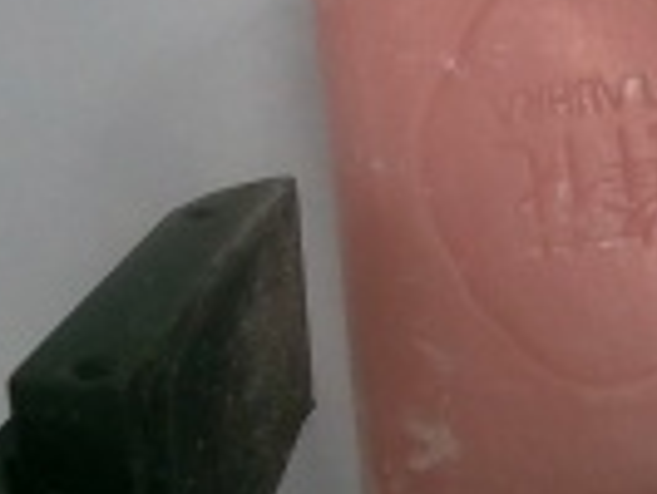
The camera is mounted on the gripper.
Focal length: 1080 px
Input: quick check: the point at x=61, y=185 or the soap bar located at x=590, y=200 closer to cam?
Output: soap bar located at x=590, y=200
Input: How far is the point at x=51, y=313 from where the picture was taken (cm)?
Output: 13.8
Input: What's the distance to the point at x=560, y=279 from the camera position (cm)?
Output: 10.1
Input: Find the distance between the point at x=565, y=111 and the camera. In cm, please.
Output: 10.2
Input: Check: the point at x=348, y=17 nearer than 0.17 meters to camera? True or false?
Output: true
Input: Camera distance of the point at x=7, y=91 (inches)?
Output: 5.7
